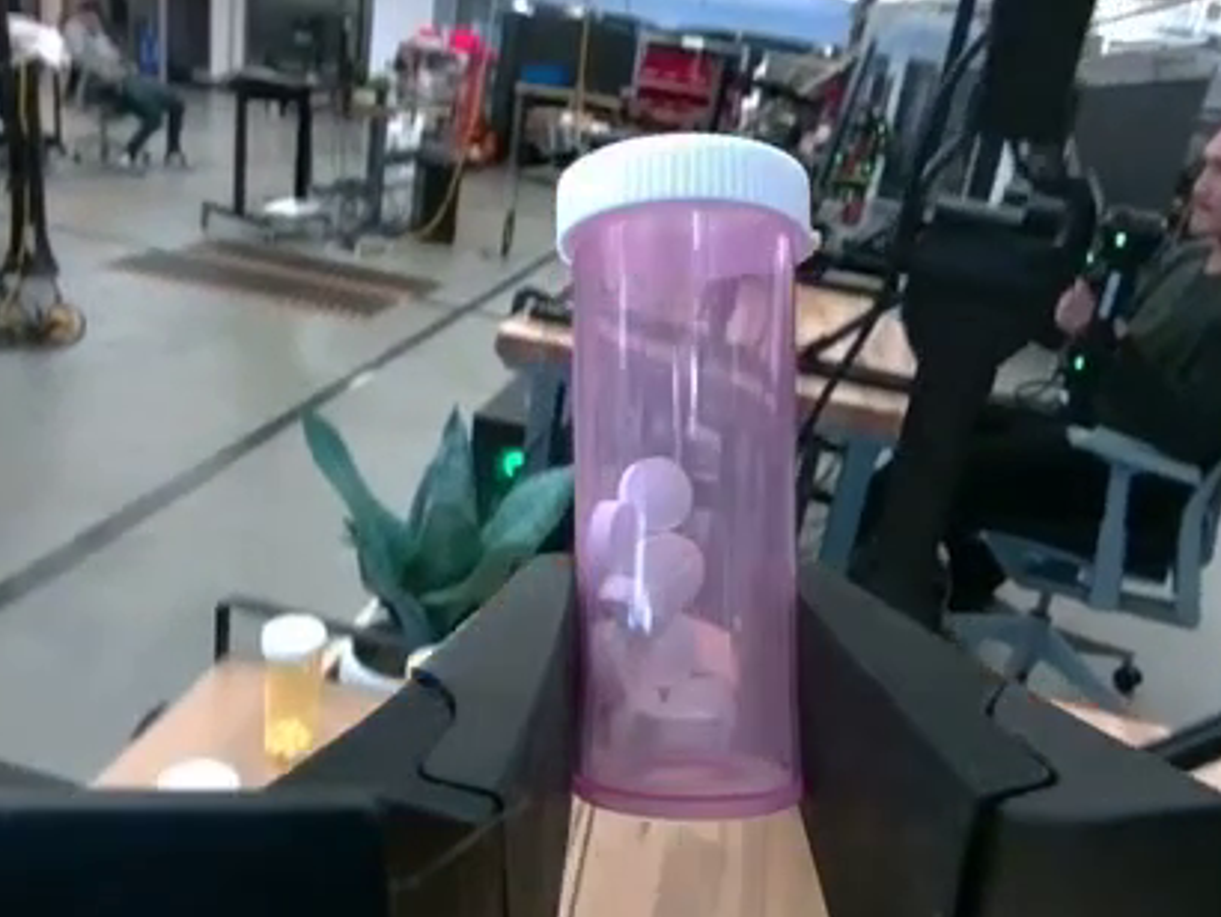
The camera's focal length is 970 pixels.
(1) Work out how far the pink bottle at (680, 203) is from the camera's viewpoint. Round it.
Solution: 10cm
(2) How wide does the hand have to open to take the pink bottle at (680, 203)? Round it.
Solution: 2cm
